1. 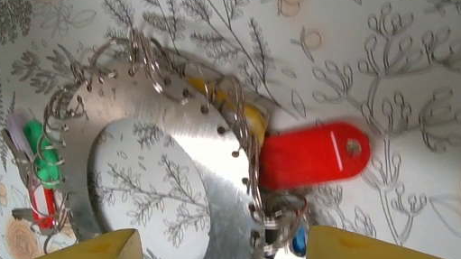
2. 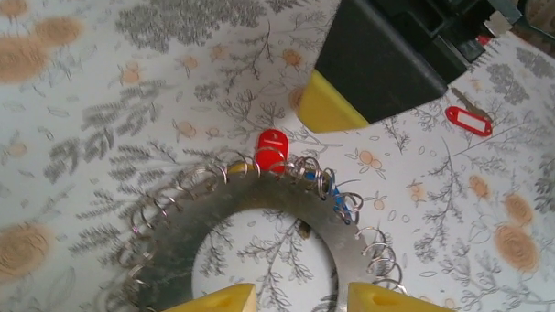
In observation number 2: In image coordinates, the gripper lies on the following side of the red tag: left.
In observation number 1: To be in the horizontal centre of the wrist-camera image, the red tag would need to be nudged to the left.
